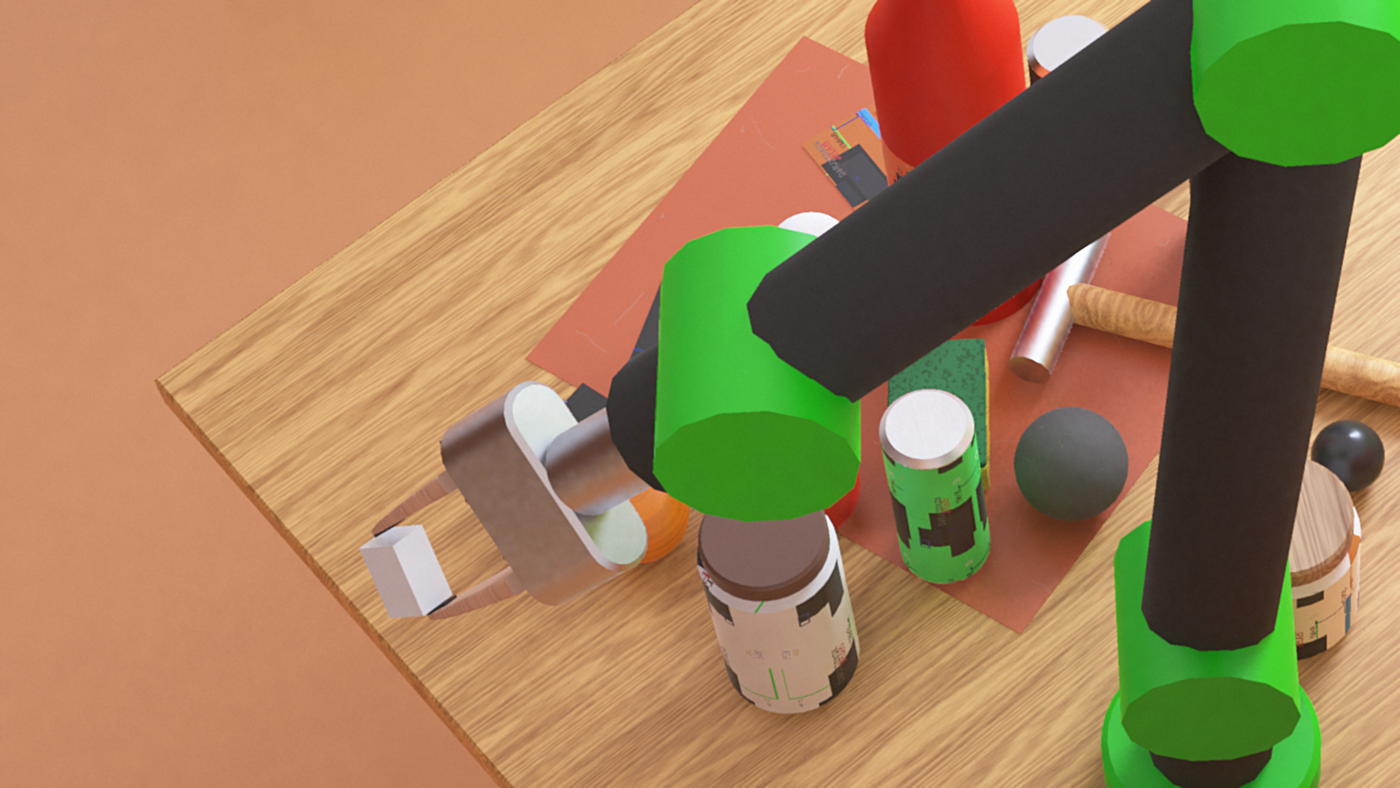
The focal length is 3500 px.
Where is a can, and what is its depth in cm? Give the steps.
Pixel: (935, 485)
Endpoints: (890, 494), (981, 479)
Apparent size = sqrt((981 - 890)^2 + (494 - 479)^2) = 92 px
Actual size: about 5.2 cm
Depth = focal length * actual size / apparent size = 3500 * 5.2 / 92 = 197.8 cm
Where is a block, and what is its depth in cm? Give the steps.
Pixel: (406, 571)
Endpoints: (387, 531), (424, 614)
Apparent size = sqrt((424 - 387)^2 + (614 - 531)^2) = 91 px
Actual size: about 4.7 cm
Depth = focal length * actual size / apparent size = 3500 * 4.7 / 91 = 180.8 cm
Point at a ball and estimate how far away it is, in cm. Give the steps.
Pixel: (1350, 453)
Endpoints: (1333, 473), (1370, 428)
Apparent size = sqrt((1370 - 1333)^2 + (473 - 428)^2) = 58 px
Actual size: about 3.4 cm
Depth = focal length * actual size / apparent size = 3500 * 3.4 / 58 = 205.2 cm
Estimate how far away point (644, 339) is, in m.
2.176
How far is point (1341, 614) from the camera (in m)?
1.963
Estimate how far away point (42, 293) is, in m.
3.301
